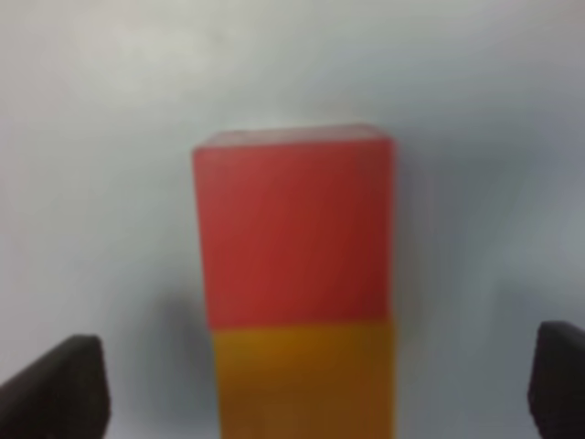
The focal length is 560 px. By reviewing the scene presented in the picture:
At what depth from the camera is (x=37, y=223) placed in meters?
0.15

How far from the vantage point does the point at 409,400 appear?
0.580ft

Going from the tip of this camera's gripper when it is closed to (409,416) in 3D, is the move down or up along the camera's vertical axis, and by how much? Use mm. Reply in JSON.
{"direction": "down", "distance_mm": 33}

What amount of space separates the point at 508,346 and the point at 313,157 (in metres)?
0.10

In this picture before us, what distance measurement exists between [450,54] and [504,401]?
4.31 inches

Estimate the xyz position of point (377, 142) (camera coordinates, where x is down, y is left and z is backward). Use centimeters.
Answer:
(-1.6, -1.7, -11.4)

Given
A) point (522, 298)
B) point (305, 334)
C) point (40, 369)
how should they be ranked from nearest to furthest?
point (40, 369)
point (305, 334)
point (522, 298)

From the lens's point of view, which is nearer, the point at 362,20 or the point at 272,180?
the point at 272,180

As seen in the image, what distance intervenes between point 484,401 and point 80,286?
0.423ft

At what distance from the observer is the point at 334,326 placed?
121mm

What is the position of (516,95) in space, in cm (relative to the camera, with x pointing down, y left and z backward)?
(-3.5, -6.2, -15.6)

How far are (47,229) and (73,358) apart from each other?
0.06 m

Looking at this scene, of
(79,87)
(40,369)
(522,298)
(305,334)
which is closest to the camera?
(40,369)

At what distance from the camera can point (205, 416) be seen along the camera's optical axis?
0.17 metres

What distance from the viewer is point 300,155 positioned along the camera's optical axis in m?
0.11

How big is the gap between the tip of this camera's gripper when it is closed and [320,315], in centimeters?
1.0

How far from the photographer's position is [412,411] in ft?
0.58

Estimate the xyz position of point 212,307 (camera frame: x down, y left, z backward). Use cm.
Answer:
(1.9, 1.8, -12.0)

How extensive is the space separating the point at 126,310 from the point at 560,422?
0.11 m

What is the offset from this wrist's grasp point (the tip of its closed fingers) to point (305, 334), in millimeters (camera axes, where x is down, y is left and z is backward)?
(-5, 0, -1)

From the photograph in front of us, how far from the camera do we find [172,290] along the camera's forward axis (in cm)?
16.1

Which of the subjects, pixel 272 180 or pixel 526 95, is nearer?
pixel 272 180

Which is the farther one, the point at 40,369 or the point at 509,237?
the point at 509,237

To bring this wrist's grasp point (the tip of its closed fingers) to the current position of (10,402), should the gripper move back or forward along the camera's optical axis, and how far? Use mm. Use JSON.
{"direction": "back", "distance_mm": 36}

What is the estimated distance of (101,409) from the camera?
11.8 centimetres

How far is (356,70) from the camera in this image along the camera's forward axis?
150 millimetres

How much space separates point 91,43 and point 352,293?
91mm
